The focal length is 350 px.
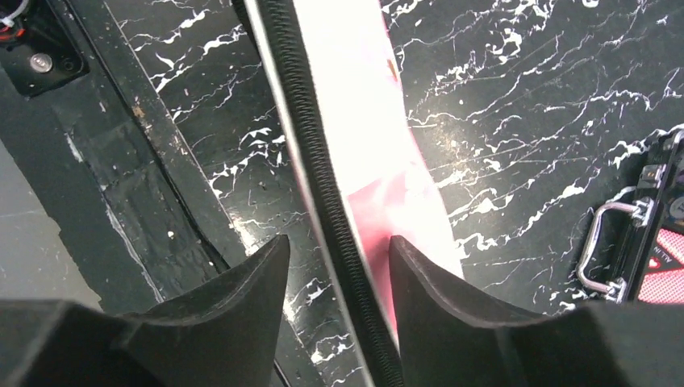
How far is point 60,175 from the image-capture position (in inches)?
13.85

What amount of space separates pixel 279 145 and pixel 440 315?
0.327 meters

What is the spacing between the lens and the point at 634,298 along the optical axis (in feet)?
1.203

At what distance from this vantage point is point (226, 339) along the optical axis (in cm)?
6.9

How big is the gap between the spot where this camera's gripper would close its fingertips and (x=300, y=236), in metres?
0.232

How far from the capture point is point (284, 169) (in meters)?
0.377

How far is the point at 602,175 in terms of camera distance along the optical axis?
0.412 meters

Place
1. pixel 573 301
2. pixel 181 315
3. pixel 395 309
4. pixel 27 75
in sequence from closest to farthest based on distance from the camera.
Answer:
pixel 181 315
pixel 395 309
pixel 27 75
pixel 573 301

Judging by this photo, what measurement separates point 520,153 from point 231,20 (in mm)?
357

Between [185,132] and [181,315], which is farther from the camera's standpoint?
[185,132]

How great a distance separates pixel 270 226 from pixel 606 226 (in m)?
0.392

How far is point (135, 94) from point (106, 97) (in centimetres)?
3.0

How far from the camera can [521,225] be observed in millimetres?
401

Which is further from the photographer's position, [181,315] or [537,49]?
[537,49]

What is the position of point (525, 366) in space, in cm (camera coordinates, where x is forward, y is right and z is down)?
(4.5, 2.4, 2.2)

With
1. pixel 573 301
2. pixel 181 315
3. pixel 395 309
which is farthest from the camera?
pixel 573 301

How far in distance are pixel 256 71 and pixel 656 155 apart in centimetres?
46.4

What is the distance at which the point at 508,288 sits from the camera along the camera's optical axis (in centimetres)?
39.8

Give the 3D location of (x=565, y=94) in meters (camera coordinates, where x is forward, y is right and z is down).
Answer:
(0.410, 0.265, -0.122)

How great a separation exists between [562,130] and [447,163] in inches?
5.84

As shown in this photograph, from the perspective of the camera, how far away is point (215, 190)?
36.9 cm

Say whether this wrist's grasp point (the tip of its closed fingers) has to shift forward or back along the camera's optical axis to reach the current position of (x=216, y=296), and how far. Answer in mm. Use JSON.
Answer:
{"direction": "back", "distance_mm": 67}

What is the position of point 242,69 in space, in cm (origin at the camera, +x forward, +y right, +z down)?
(37.4, -10.8, -13.7)

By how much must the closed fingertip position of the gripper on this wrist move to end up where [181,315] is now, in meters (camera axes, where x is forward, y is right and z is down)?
(-0.083, -0.029, 0.003)

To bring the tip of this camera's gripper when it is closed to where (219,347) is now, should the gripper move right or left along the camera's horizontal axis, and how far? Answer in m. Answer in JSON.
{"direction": "left", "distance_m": 0.022}

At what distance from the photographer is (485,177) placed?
1.305 ft
